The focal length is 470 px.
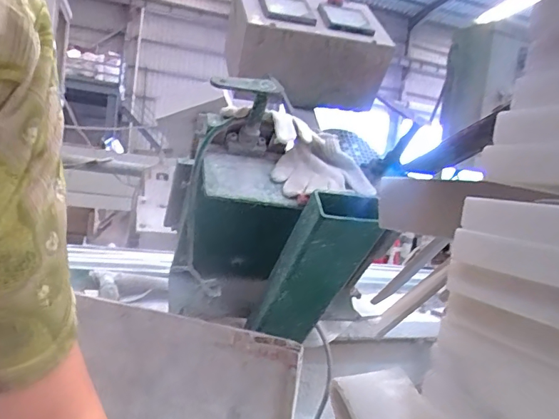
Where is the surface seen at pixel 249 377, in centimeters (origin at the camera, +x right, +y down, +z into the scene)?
(-4.4, 25.2, 70.3)

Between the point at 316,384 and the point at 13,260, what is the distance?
0.999 m

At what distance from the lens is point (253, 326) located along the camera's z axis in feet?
2.520

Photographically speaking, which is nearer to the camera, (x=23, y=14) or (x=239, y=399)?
(x=23, y=14)

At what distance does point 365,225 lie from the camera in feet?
1.940

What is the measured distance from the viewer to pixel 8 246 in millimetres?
223

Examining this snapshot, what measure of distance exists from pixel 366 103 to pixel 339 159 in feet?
0.636

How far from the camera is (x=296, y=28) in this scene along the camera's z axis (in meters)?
0.721

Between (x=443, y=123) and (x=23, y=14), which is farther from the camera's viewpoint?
(x=443, y=123)

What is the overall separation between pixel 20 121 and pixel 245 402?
0.591 m

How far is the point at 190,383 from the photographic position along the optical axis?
74.2 cm

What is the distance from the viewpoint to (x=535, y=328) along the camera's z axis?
0.388ft

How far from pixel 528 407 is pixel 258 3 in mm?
741

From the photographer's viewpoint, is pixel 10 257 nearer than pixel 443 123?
Yes

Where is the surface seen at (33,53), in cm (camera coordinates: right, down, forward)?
(-11.1, -7.0, 21.1)

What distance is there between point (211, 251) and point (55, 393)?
0.578 m

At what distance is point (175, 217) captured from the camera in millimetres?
780

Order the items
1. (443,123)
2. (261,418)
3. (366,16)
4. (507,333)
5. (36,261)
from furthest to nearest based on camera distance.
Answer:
(443,123) > (366,16) > (261,418) > (36,261) > (507,333)

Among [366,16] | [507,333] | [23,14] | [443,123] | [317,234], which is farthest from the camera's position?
[443,123]

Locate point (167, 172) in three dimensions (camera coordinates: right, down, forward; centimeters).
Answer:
(-42.0, -14.0, 175.1)

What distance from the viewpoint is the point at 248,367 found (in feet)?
2.312

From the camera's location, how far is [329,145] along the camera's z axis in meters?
0.708

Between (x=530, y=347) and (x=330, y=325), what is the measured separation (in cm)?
95.0
